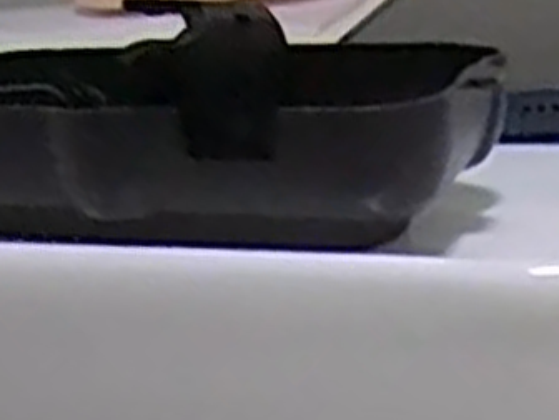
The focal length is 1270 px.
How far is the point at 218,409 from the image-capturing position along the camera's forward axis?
174 millimetres

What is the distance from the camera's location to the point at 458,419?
0.535 ft

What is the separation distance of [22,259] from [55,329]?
0.012 m

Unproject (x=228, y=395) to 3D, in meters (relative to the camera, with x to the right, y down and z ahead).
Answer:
(-0.007, 0.025, 0.173)

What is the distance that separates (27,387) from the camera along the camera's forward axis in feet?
0.597

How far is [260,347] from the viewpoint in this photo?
0.169 m

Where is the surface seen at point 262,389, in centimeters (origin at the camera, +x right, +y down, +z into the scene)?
(-0.2, 2.4, 17.0)

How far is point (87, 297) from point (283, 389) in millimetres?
31

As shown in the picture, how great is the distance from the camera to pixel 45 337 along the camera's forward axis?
0.587 feet

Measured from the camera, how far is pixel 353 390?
0.166 metres

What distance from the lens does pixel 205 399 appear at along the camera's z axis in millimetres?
174

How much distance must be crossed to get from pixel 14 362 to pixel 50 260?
0.018m

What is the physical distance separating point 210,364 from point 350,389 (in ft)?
0.065

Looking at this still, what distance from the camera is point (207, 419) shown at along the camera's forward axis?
0.175 meters

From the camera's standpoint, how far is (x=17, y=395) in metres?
0.182

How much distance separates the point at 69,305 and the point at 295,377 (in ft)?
0.112

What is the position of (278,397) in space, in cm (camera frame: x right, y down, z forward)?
(0.0, 2.5, 16.9)
